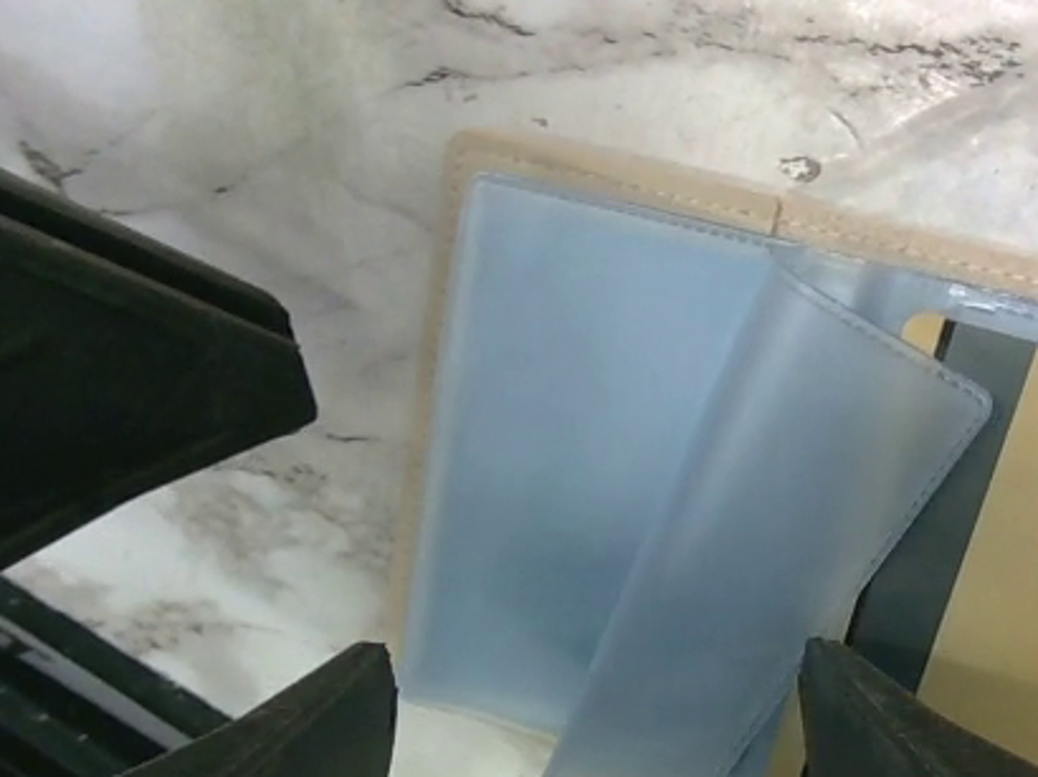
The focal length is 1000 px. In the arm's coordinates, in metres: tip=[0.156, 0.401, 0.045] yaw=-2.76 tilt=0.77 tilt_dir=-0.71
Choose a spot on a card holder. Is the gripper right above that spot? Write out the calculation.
Card holder: pixel (682, 444)
Spot straight below the gripper: (647, 631)
Gap right in the picture ≈ 0.005 m
Gap up in the picture ≈ 0.030 m
Picture right, in the arm's axes = (cos(yaw), sin(yaw)) = (cos(-2.76), sin(-2.76)) = (-0.928, -0.372)
Picture up, in the arm's axes = (-sin(yaw), cos(yaw)) = (0.372, -0.928)
Move = gap right × picture right + gap up × picture up = 0.005 × (-0.928, -0.372) + 0.030 × (0.372, -0.928) = (0.007, -0.030) m
Target = tip + move = (0.156, 0.401) + (0.007, -0.030) = (0.163, 0.371) m
Distance to move = √(0.007² + (-0.030)²) = 0.031 m
Lined up (within 0.02 m)? 0.031 ≥ 0.02, so no
